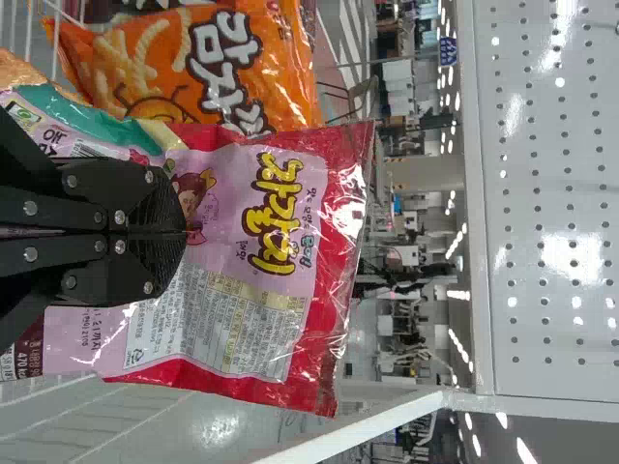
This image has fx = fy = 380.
Taking depth into account, what's the distance between the spot at pixel (155, 33) and the spot at pixel (541, 328) in meters? -> 0.412
camera to the spot at pixel (602, 329) distance pls
(in meters) -> 0.298
Calculate the distance from the spot at pixel (602, 329) to the spot at pixel (538, 116). (in meters) -> 0.184
Please report the distance between the lens and the spot at pixel (155, 33). (in meters) -> 0.331
Estimate the camera's range to the spot at pixel (538, 116). (in meters) -> 0.332
How far from the spot at pixel (505, 119) is the spot at pixel (557, 299) in meters? -> 0.161
How far from the camera would you say the spot at pixel (541, 328) is in meters? -> 0.308
